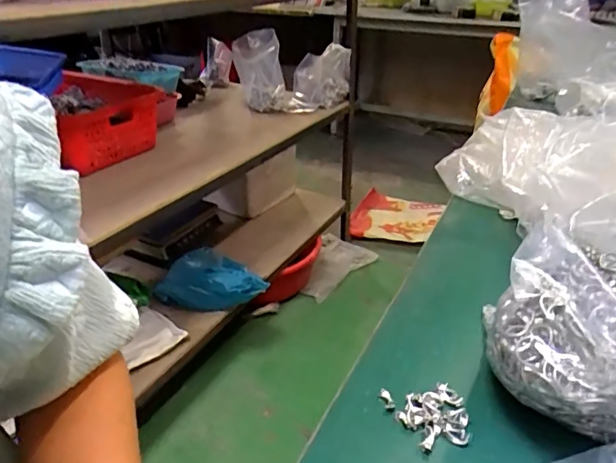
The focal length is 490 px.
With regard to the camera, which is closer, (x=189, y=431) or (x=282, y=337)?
(x=189, y=431)

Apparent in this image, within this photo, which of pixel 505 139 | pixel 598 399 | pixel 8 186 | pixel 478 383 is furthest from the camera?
pixel 505 139

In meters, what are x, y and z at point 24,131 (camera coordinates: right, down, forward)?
(-0.132, -0.047, 0.229)

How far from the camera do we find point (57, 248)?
0.22 meters

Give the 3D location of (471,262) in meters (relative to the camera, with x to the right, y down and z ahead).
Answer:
(0.186, 0.036, 0.562)

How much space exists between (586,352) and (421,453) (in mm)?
134

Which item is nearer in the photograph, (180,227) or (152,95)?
(152,95)

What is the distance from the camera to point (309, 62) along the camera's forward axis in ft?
5.90

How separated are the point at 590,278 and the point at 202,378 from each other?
1.17 metres

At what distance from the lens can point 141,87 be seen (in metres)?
1.26

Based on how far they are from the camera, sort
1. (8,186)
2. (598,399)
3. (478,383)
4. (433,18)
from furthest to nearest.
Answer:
(433,18)
(478,383)
(598,399)
(8,186)

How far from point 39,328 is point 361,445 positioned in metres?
0.24

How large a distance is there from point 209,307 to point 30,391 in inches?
40.04

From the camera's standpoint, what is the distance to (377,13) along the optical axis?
2.48 meters

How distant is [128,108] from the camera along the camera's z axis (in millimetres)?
1224

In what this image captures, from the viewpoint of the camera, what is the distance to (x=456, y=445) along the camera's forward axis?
1.185ft

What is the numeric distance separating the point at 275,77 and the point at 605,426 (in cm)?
154.6

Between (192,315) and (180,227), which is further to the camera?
(180,227)

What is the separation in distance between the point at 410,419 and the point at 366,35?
2575 mm

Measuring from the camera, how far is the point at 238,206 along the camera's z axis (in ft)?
5.79

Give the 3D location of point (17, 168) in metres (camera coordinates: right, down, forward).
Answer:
(-0.128, -0.028, 0.218)

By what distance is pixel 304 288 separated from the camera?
1751 millimetres

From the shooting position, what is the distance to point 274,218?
173.9 cm
